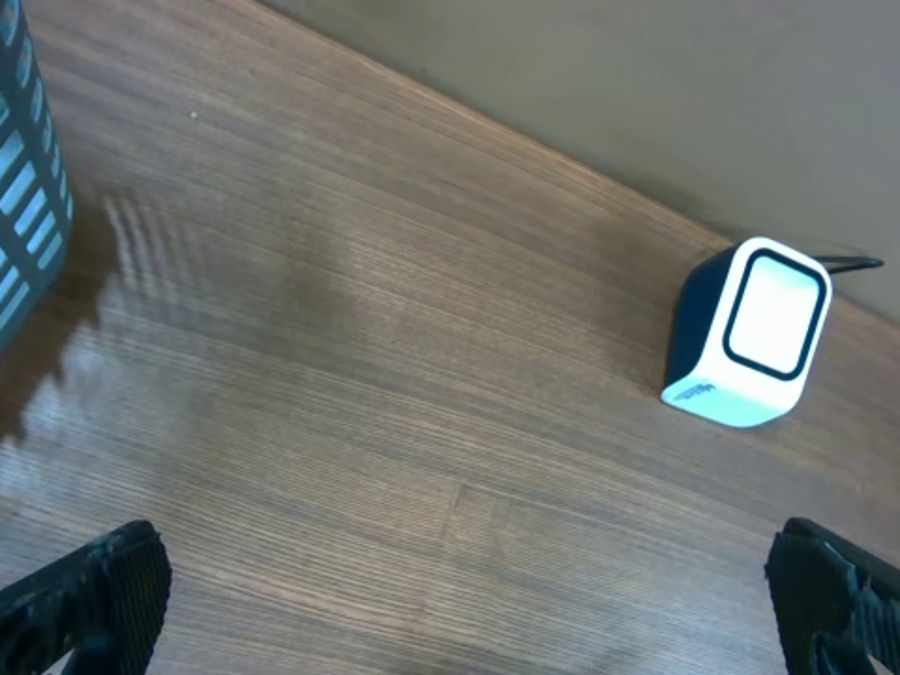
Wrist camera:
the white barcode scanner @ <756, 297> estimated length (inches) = 5.4
